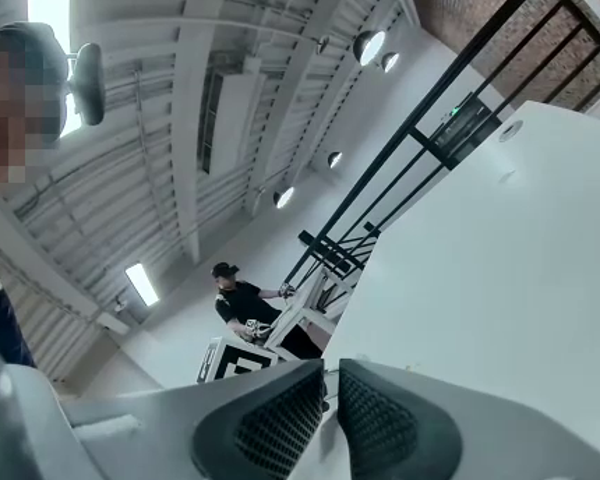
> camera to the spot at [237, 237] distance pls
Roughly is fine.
15 feet.
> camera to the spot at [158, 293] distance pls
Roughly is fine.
11 feet.
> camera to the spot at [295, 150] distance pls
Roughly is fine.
18 feet.
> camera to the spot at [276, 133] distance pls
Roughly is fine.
12 feet.
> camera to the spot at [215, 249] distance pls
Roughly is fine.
14 feet.
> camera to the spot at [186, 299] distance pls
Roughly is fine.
12 feet.
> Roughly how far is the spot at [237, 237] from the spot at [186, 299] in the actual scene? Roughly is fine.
5 feet.
